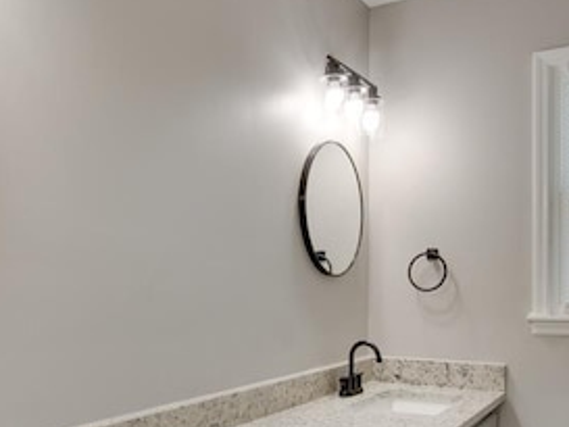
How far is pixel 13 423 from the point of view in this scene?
1.23 meters

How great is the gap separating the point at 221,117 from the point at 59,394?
100 centimetres

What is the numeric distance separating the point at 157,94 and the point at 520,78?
5.38 feet

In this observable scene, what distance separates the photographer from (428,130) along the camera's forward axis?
2.86 metres

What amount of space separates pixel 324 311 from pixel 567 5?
5.09ft

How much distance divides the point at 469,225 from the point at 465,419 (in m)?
0.97

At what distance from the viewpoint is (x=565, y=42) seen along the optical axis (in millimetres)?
2640

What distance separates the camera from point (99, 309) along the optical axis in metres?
1.47

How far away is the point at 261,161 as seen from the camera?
7.12 ft

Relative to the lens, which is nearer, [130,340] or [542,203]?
[130,340]

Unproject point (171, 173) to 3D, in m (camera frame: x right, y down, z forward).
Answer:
(-0.32, -0.10, 1.75)

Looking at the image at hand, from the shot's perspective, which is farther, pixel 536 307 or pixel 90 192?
pixel 536 307

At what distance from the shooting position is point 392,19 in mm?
3004

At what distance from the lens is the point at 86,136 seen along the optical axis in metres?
1.49

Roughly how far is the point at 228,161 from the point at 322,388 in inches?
39.2

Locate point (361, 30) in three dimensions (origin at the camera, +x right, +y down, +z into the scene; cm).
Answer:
(34, -81, 298)

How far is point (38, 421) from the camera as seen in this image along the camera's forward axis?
4.21 ft

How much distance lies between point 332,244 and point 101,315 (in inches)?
50.2

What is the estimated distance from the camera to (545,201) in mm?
2586

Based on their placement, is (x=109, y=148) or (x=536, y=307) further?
(x=536, y=307)

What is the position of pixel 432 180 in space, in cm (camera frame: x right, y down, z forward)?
(65, -13, 282)
